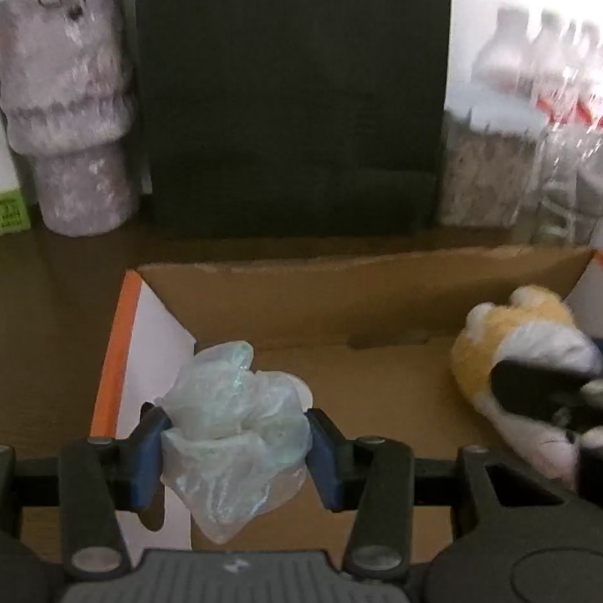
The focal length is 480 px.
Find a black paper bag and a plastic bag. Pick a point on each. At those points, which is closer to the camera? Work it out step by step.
Black paper bag: at (293, 4), depth ≈ 31.8 cm
Plastic bag: at (236, 447), depth ≈ 13.3 cm
Compare the depths: 13.3 < 31.8
Closer to the camera: plastic bag
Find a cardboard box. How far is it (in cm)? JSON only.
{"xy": [368, 331], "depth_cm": 31.7}
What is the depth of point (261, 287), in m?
0.291
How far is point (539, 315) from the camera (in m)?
0.250
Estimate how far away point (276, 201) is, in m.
0.420
